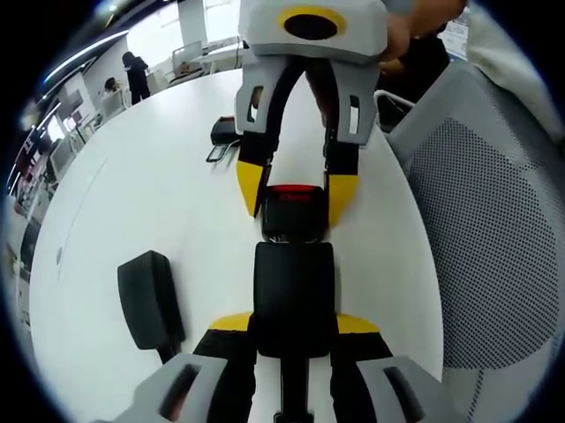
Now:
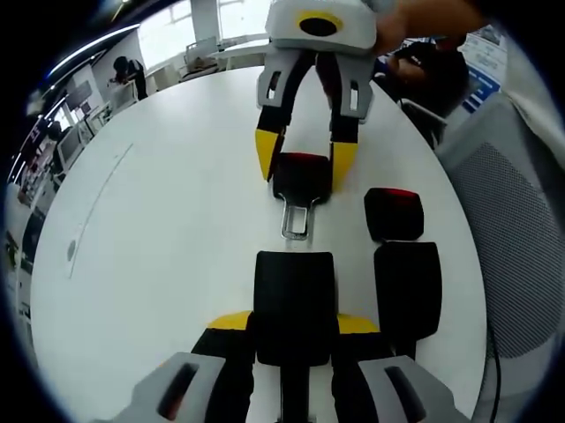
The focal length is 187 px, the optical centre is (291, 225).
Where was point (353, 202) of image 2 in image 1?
hidden
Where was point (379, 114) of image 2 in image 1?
hidden
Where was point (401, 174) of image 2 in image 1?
hidden
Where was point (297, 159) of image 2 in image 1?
moved
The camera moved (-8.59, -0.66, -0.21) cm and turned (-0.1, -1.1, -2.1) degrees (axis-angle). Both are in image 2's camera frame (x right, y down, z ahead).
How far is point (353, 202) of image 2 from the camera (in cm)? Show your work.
Same point in image 1: hidden, so can't triangulate
Estimated depth ≈ 17.3 cm
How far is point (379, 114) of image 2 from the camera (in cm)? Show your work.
Same point in image 1: hidden, so can't triangulate
Estimated depth ≈ 26.9 cm
